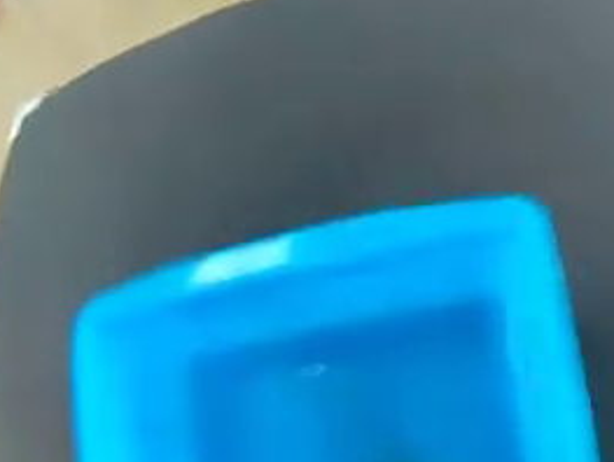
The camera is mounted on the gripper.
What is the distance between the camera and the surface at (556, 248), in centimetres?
Its depth is about 18.9 centimetres.
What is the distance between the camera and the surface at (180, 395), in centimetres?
Its depth is about 22.1 centimetres.
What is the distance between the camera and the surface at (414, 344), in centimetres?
Its depth is about 19.4 centimetres.
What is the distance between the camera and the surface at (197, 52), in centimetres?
Its depth is about 31.4 centimetres.
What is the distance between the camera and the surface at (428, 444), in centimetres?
Its depth is about 17.7 centimetres.
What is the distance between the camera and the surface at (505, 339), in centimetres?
Its depth is about 18.0 centimetres.
